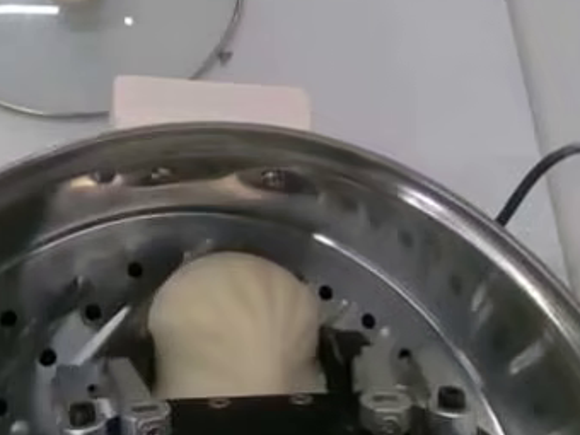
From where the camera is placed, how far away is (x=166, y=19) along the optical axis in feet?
1.41

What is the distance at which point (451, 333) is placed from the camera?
0.813 feet

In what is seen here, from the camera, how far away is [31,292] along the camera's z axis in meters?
0.21

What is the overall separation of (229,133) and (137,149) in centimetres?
3.2

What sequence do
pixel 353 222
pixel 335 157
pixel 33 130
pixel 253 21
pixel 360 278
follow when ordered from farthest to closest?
pixel 253 21
pixel 33 130
pixel 360 278
pixel 353 222
pixel 335 157

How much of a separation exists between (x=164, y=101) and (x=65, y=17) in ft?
0.84

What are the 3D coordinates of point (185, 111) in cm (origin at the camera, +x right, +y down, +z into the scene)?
(-4.0, -4.0, 20.7)

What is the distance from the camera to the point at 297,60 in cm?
46.9

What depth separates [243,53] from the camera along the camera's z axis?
449 mm

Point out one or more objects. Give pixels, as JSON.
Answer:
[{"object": "pale baozi", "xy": [232, 324]}]

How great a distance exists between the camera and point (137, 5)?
0.42 metres

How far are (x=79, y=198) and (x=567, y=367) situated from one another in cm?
18.2

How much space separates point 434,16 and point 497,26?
6.5 cm

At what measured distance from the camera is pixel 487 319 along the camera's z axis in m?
0.23

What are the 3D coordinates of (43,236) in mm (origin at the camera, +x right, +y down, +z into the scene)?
(-92, 7, 200)

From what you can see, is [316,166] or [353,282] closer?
[316,166]

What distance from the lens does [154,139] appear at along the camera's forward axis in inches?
7.18

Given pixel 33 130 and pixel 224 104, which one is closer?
pixel 224 104
